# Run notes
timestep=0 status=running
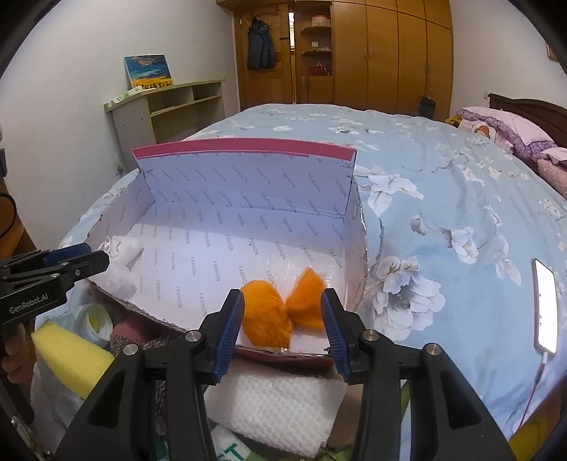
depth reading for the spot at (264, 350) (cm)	10
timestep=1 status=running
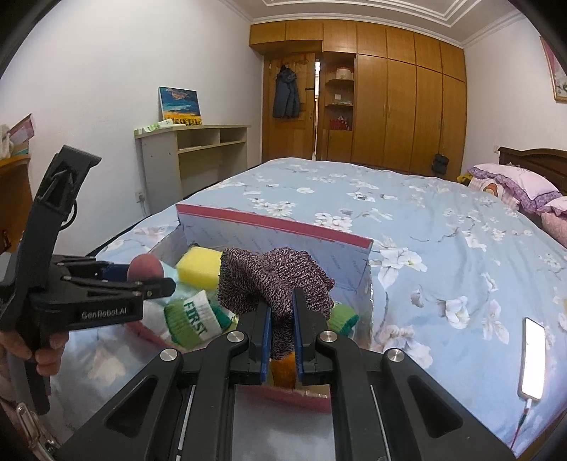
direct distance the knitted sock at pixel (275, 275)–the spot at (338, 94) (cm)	341
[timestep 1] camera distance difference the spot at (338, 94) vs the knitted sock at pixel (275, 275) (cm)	252
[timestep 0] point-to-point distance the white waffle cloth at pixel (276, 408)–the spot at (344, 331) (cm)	6
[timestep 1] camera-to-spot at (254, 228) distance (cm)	27
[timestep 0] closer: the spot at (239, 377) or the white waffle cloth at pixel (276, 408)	white waffle cloth at pixel (276, 408)
